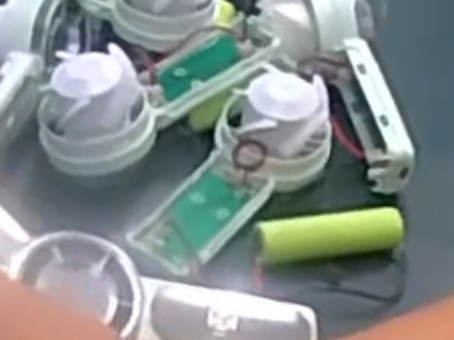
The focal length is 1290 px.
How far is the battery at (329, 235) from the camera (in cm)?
43.7
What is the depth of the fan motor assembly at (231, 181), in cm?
44.5
